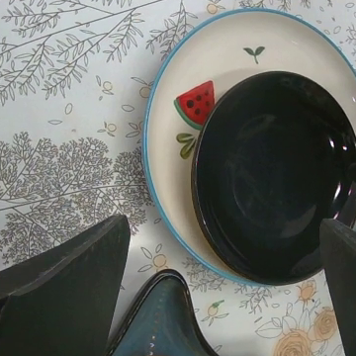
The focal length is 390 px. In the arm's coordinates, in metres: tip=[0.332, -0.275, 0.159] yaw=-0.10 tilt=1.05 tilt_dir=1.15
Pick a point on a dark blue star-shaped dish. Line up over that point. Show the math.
Dark blue star-shaped dish: pixel (156, 326)
Spot straight below the gripper: (130, 221)
Gap right in the picture ~ 0.014 m
Gap up in the picture ~ -0.068 m
Picture right, in the arm's axes = (cos(yaw), sin(yaw)) = (cos(-0.10), sin(-0.10)) = (0.995, -0.100)
Picture up, in the arm's axes = (-sin(yaw), cos(yaw)) = (0.100, 0.995)
Move = gap right * picture right + gap up * picture up = 0.014 * (0.995, -0.100) + (-0.068) * (0.100, 0.995) = (0.007, -0.069) m
New position = tip + move = (0.332, -0.275) + (0.007, -0.069) = (0.339, -0.344) m
Distance to move = sqrt(0.007**2 + (-0.069)**2) = 0.069 m
Lined up before the move (within 0.02 m)? 0.069 >= 0.02, so no
